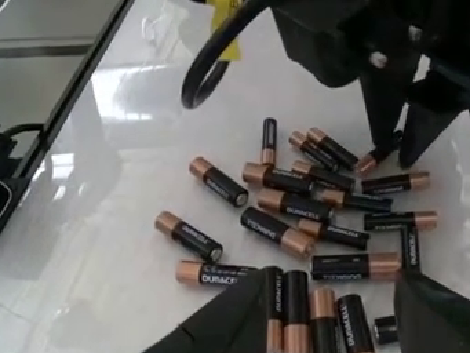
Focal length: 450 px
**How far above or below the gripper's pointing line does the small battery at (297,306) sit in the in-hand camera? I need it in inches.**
down 2.8

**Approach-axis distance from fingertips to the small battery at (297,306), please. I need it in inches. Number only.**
4.4

